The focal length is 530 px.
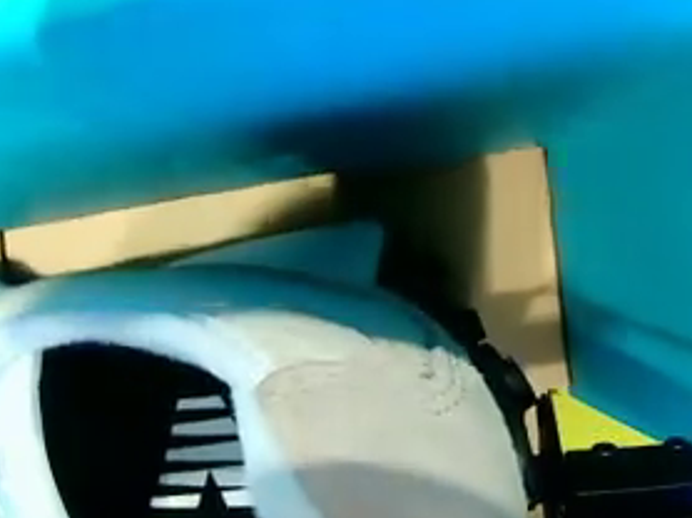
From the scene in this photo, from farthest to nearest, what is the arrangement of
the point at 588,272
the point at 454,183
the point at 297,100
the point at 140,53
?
the point at 454,183, the point at 588,272, the point at 297,100, the point at 140,53

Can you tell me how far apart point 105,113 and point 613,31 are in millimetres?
70

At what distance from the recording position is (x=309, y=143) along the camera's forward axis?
111mm

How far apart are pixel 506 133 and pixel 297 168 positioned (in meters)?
0.06

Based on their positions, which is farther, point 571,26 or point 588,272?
point 588,272

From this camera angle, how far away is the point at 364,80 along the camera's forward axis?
7.0cm

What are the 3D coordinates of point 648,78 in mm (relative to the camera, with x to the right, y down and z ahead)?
(55, -34, 81)

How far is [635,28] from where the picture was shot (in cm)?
5.3

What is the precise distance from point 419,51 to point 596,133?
85 mm

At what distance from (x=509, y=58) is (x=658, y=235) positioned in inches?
2.49

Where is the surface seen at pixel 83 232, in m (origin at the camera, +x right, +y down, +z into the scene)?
(-0.099, -0.007, 0.177)

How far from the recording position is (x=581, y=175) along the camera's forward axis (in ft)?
0.45

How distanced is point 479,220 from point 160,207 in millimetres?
110

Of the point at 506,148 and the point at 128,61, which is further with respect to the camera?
the point at 506,148

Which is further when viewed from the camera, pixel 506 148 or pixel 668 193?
pixel 506 148

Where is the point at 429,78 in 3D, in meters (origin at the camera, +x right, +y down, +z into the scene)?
(0.011, -0.026, 0.072)

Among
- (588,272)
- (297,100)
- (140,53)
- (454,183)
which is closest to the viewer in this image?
(140,53)

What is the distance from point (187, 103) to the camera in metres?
0.07

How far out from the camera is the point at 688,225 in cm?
8.8

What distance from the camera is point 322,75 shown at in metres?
0.07

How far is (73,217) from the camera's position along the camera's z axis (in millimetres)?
173

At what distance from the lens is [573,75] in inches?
3.01

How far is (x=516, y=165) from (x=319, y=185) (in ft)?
0.22
